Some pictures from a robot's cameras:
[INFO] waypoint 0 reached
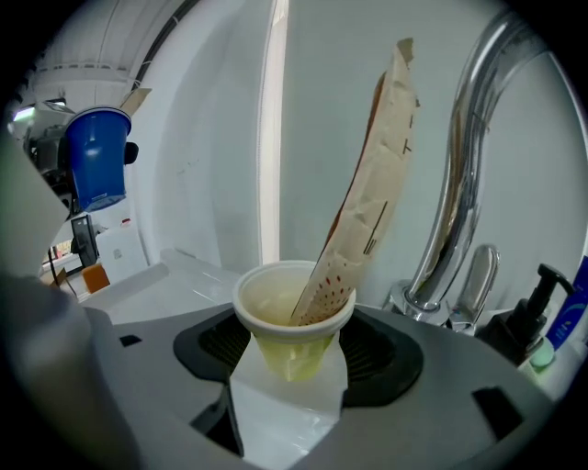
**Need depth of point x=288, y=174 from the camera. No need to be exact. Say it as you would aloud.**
thirty centimetres

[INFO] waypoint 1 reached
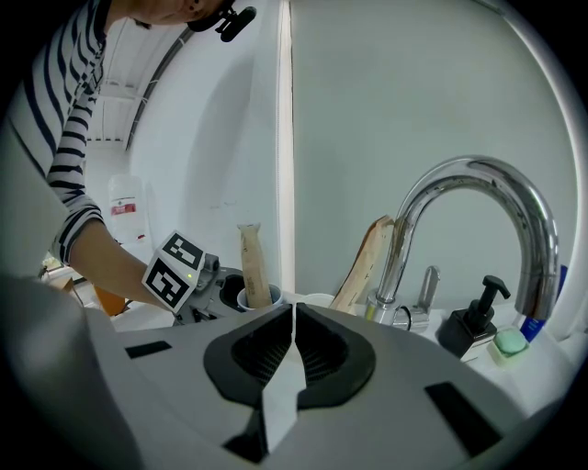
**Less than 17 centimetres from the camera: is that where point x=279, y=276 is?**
nope

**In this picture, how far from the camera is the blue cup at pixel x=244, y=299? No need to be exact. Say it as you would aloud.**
twenty-two centimetres

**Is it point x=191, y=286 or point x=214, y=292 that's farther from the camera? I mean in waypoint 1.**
point x=214, y=292

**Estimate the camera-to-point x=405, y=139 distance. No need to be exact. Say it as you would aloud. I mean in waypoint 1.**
twenty-five centimetres

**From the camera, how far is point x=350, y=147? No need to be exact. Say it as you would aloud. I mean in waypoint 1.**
thirty-two centimetres

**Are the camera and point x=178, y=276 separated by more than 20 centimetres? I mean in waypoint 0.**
yep

